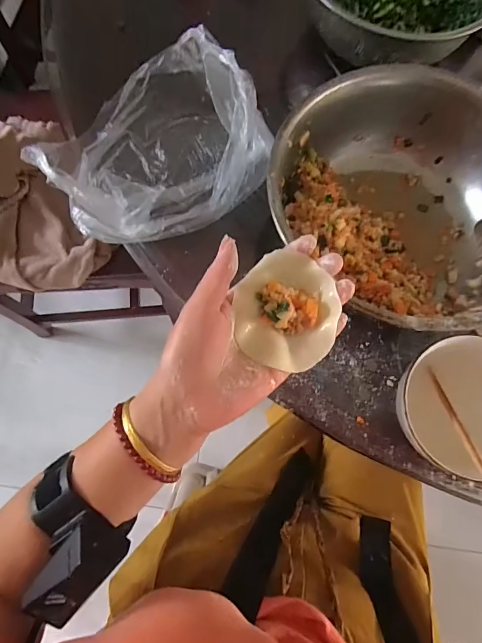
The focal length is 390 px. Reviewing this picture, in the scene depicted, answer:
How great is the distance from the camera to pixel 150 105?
0.42 meters

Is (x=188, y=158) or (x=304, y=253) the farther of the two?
(x=188, y=158)

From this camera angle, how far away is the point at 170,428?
250 mm

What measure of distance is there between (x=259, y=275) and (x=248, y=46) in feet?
1.77

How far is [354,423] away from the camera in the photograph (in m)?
0.34

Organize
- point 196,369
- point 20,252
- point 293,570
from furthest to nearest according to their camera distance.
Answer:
point 20,252 > point 293,570 > point 196,369

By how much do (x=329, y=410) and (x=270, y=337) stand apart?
0.12 meters

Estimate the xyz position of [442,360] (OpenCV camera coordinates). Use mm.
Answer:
(173, 34, 332)

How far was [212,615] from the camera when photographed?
0.22 m

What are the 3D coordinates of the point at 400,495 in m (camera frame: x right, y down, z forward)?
(0.190, 0.207, 0.460)

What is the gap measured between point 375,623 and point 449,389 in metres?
0.20

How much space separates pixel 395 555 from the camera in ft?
1.32

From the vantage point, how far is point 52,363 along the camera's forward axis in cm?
111.8

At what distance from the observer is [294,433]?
0.55 metres

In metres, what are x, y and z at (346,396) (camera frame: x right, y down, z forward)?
(0.096, 0.068, 0.352)

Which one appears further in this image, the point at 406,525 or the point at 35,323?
the point at 35,323

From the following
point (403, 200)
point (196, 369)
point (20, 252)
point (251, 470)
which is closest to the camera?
point (196, 369)

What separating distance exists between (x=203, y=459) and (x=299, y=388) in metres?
0.77

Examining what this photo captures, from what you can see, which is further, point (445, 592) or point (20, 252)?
point (445, 592)

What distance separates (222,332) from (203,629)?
0.530 ft

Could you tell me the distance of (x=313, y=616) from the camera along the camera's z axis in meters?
0.28

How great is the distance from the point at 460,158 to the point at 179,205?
0.29m

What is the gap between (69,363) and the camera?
1.14 meters
